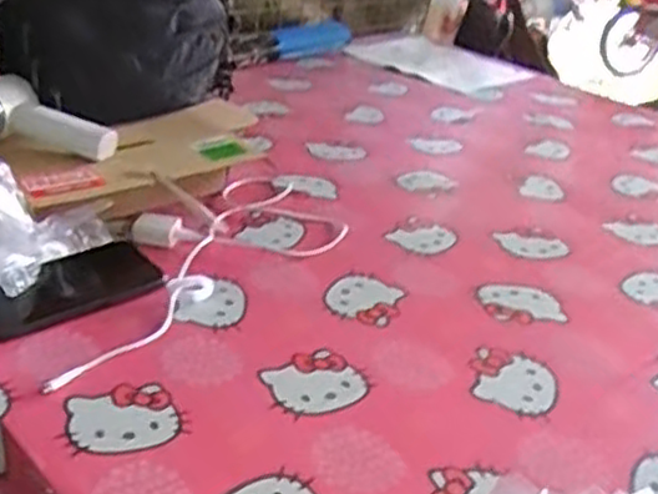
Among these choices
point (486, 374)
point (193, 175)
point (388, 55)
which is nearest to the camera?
point (486, 374)

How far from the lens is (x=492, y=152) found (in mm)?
1168

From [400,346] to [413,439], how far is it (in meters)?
0.123

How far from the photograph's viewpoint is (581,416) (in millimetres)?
666

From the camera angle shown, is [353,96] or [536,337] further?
[353,96]

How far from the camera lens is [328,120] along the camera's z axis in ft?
4.067

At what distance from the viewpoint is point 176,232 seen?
2.749ft

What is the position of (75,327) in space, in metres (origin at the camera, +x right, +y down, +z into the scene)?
(-0.211, 0.067, 0.692)

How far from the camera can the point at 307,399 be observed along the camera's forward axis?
2.132 feet

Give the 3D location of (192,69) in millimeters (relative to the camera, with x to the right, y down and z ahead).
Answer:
(-155, -202, 948)

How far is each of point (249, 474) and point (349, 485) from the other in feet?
0.224

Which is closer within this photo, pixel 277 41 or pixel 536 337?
pixel 536 337

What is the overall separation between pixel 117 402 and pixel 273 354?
0.133 metres

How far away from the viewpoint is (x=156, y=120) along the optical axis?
931 mm

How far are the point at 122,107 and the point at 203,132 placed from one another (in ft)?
0.296

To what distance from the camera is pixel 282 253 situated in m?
0.855

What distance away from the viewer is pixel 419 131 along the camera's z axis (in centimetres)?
123.1

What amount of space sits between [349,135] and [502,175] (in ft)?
0.773

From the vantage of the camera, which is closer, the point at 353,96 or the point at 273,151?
the point at 273,151

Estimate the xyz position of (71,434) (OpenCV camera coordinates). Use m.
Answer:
(-0.181, 0.132, 0.587)

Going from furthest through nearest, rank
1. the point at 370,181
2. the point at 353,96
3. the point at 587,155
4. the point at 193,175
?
the point at 353,96 → the point at 587,155 → the point at 370,181 → the point at 193,175

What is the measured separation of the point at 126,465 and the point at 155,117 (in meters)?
0.469

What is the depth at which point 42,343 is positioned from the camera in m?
0.669
